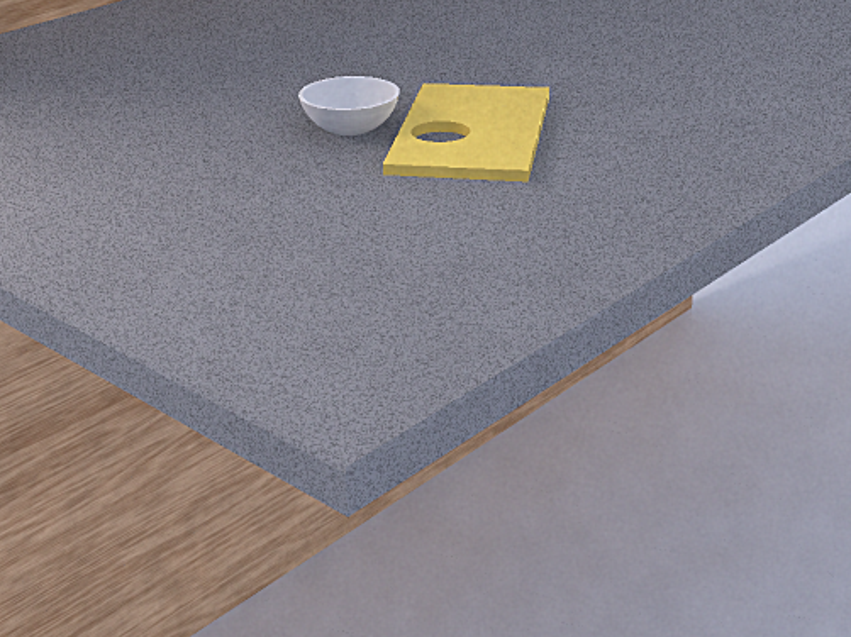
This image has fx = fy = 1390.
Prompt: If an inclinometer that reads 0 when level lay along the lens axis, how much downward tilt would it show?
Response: 29 degrees

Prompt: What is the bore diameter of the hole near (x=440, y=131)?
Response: 46 mm

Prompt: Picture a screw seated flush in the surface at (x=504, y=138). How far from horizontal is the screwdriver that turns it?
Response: 90 degrees

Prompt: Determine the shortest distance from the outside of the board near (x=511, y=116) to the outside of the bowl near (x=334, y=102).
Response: 12 mm

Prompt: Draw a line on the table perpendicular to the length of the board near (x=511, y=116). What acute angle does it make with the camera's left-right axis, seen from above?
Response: 10 degrees

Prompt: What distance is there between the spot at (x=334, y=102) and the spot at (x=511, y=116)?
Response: 143 mm

